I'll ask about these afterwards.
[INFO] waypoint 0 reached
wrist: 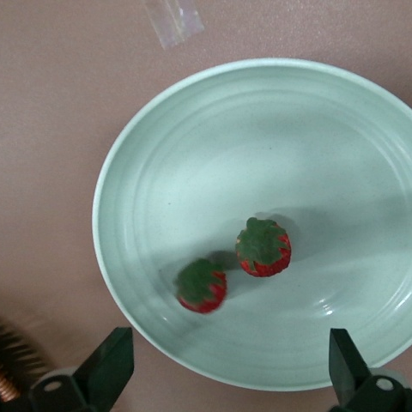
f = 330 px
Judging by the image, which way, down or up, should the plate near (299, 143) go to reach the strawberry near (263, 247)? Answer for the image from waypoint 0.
down

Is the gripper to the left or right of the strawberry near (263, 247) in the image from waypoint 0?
left

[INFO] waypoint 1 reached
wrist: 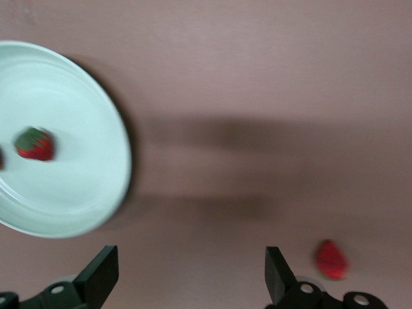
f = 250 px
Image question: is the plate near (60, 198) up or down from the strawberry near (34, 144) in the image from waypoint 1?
down

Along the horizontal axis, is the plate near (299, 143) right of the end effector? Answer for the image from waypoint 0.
yep

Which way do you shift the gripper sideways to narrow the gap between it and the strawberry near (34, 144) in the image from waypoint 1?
left

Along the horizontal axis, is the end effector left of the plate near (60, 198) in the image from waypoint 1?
nope

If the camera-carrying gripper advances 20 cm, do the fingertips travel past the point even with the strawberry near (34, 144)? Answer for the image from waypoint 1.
yep

